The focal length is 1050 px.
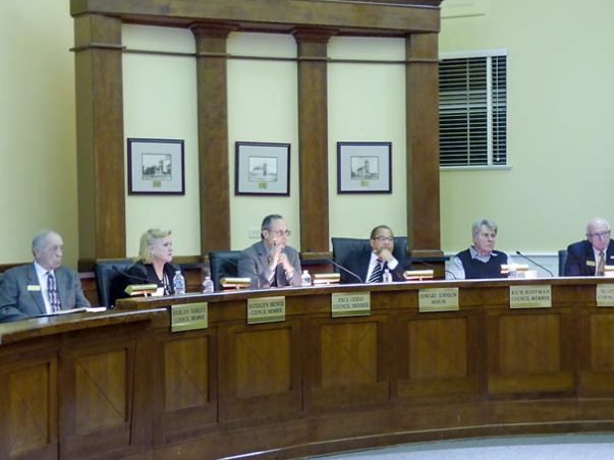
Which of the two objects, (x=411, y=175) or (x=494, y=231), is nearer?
(x=494, y=231)

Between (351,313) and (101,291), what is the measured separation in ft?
5.09

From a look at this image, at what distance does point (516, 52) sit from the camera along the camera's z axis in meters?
9.26

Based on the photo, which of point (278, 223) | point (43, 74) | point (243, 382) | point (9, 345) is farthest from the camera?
point (43, 74)

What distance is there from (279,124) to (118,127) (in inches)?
52.9

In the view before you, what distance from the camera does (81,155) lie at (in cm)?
760

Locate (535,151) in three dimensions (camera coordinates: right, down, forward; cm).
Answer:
(202, -70, 925)

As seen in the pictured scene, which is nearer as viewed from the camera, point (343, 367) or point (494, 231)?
point (343, 367)

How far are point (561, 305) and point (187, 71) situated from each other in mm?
3447

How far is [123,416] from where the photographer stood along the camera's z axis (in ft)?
15.3

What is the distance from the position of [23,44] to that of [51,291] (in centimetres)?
250

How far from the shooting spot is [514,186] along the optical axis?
9.32 metres

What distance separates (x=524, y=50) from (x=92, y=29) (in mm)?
3901

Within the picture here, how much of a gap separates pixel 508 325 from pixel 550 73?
12.4 ft

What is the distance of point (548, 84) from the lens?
362 inches

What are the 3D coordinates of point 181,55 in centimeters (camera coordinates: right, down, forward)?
(-95, -132, 792)

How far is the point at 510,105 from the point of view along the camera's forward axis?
9.32 metres

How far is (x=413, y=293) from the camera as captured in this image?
234 inches

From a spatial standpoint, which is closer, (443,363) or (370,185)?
(443,363)

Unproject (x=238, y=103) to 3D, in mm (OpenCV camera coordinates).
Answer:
(-530, -984, 8119)

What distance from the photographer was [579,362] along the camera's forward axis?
610 cm

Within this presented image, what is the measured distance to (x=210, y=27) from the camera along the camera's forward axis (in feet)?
25.8

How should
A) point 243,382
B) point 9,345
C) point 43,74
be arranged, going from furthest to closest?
point 43,74
point 243,382
point 9,345
